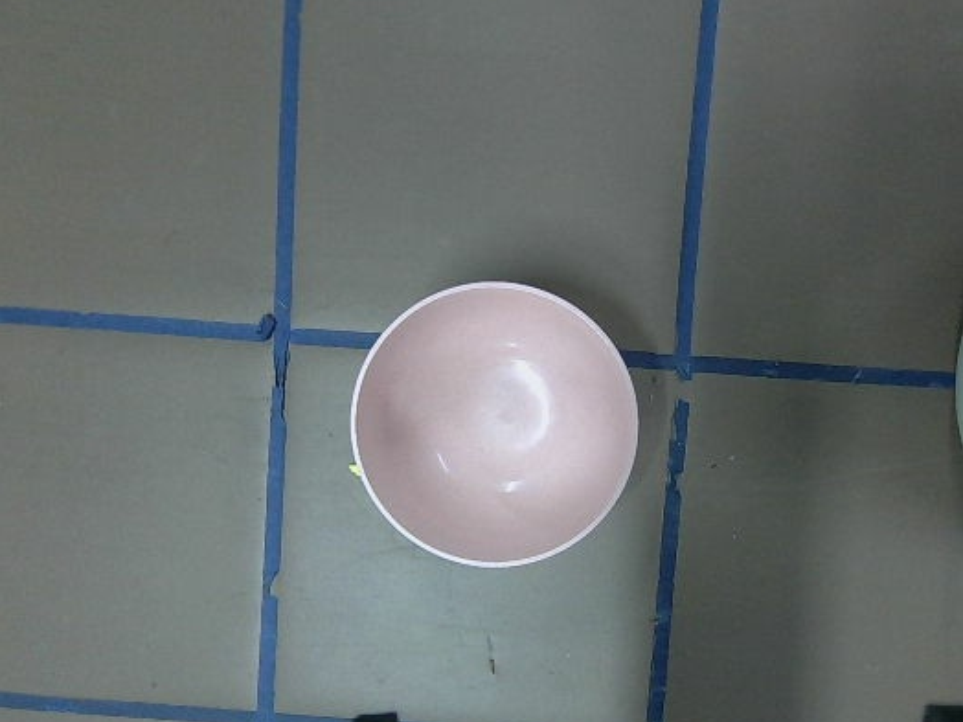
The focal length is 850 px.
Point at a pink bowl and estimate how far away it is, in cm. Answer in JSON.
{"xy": [497, 406], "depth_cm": 50.3}
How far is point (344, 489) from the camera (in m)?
0.514
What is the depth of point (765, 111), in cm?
49.4
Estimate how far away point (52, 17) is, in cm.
48.8
